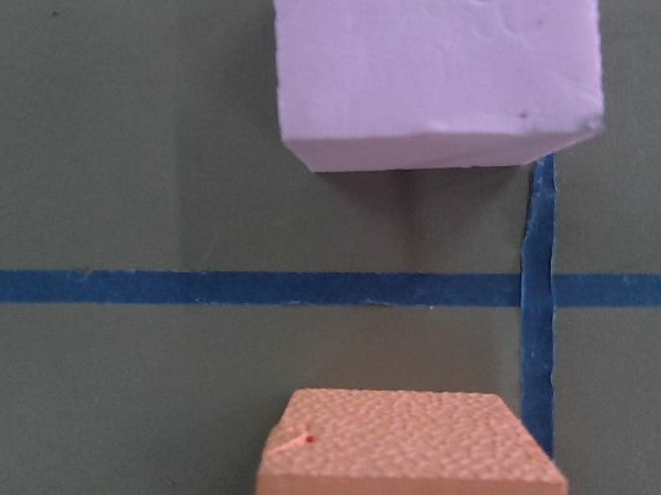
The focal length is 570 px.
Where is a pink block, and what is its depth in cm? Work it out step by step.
Pixel: (436, 47)
Endpoints: (279, 51), (599, 40)
Size in pixels = sqrt((599 - 279)^2 + (51 - 40)^2) = 320 px
True size: about 6.2 cm
Distance = focal length * true size / size in pixels = 570 * 6.2 / 320 = 11.0 cm
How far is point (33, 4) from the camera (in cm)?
16.9
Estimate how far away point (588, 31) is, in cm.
10.9
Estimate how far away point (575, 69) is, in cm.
10.9
